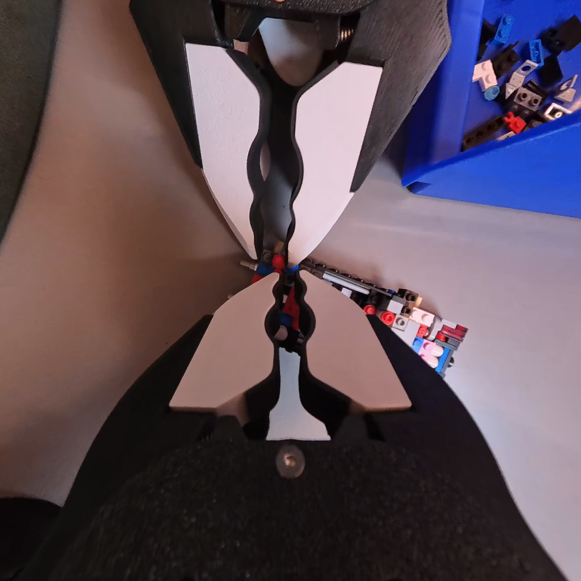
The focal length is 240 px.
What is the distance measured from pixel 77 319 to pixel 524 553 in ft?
0.71

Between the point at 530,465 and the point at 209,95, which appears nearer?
the point at 209,95

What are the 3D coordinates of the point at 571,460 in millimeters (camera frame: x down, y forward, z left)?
(127, 183, -210)

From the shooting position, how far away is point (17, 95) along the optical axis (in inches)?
5.11

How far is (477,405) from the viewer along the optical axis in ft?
0.58

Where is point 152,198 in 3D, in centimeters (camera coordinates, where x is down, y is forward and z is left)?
(-5.9, 15.8, 8.9)

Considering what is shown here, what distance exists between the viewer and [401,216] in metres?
0.17

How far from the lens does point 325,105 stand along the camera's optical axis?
86 millimetres

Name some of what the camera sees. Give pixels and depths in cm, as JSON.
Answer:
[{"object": "blue bin", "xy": [490, 176], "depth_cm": 11.3}]

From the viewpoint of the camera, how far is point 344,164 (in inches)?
3.83

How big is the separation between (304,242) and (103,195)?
5.34 inches

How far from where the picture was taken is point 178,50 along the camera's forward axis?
83 mm

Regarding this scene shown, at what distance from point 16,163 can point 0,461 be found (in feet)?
0.63

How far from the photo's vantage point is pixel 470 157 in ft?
0.31

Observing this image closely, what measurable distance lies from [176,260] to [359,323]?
12.7 cm

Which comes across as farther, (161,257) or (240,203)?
(161,257)

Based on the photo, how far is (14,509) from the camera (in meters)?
0.16

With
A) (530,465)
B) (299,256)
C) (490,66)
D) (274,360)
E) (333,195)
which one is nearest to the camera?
(274,360)
